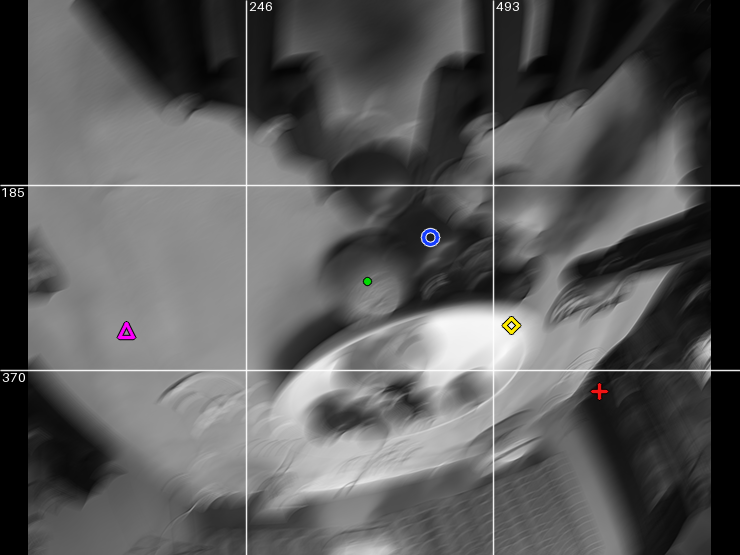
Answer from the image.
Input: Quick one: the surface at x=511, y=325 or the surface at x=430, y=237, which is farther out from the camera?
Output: the surface at x=511, y=325
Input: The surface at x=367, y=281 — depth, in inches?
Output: around 6.5 in
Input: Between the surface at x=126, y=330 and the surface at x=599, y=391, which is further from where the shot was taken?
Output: the surface at x=599, y=391
